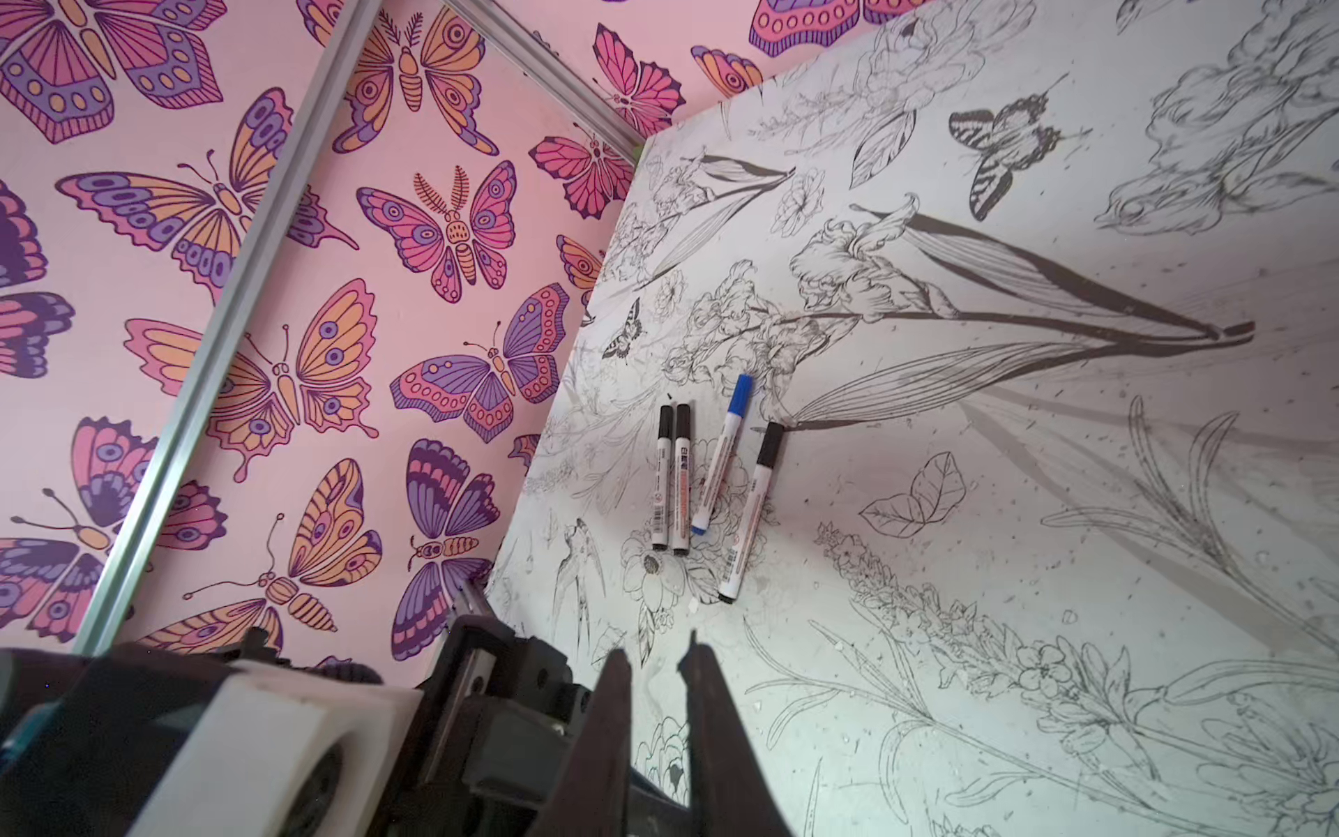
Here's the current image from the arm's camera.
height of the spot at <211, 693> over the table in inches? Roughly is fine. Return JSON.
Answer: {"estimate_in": 12}
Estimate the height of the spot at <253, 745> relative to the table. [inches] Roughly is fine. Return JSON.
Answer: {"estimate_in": 12}
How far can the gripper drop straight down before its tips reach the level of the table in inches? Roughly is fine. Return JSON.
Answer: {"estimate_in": 9}
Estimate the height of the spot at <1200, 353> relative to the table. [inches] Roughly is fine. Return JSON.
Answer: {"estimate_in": 0}
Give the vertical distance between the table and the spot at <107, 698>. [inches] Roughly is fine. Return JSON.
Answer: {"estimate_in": 12}
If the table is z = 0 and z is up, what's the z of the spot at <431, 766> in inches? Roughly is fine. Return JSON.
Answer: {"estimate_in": 10}
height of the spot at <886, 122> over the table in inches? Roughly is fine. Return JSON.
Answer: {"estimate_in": 0}
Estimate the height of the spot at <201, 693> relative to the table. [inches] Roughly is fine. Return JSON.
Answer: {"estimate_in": 12}
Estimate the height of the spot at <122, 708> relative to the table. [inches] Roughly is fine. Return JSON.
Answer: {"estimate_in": 12}
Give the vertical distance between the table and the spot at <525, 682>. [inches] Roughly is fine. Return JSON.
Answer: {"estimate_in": 8}
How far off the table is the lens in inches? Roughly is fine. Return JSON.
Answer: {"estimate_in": 12}
